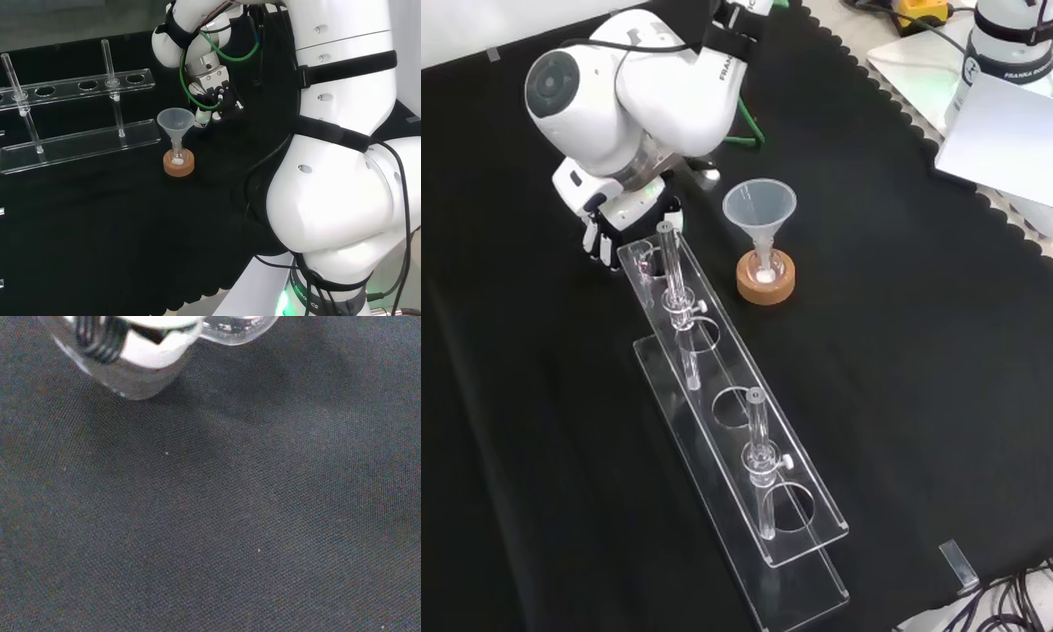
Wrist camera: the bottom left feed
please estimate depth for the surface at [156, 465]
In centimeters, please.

roughly 11.8 cm

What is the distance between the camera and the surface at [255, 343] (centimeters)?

roughly 14.5 cm

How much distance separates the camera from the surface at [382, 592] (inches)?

roughly 4.5 in

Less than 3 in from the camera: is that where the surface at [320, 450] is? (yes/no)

no

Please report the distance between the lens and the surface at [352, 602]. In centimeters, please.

roughly 11.1 cm

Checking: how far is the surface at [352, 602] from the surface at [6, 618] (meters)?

roughly 0.088 m

